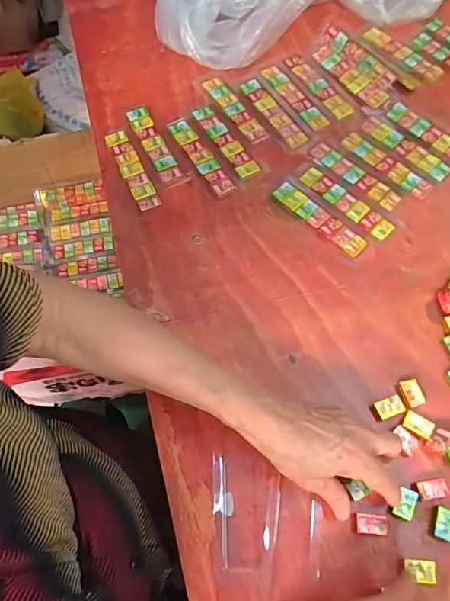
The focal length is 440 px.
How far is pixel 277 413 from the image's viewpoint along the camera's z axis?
34.5cm

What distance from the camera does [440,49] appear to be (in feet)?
2.074

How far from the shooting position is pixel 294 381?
0.428 meters

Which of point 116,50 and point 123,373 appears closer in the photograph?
point 123,373

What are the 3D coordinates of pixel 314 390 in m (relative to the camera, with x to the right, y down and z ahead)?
(0.086, 0.089, 0.426)

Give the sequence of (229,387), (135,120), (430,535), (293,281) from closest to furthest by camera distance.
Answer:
(229,387)
(430,535)
(293,281)
(135,120)

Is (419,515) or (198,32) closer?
(419,515)

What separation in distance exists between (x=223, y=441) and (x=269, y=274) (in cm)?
18.3

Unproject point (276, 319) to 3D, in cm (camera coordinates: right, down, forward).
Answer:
(5.2, 2.1, 45.5)

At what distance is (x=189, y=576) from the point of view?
0.353 metres

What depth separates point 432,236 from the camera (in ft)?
1.657

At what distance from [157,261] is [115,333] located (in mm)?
158

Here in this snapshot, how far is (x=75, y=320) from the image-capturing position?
1.100 ft

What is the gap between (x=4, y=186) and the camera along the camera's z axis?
2.485ft

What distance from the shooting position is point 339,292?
473 millimetres

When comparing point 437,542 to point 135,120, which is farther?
point 135,120

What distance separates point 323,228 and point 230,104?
20.7 centimetres

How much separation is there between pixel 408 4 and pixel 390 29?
35 millimetres

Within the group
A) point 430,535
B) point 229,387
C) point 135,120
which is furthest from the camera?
point 135,120

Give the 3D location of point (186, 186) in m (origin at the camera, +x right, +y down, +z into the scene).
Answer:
(-0.046, -0.130, 0.521)

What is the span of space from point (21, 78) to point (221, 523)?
1.417 meters

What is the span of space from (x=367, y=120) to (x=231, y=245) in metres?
0.245

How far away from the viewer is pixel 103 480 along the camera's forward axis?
413 mm
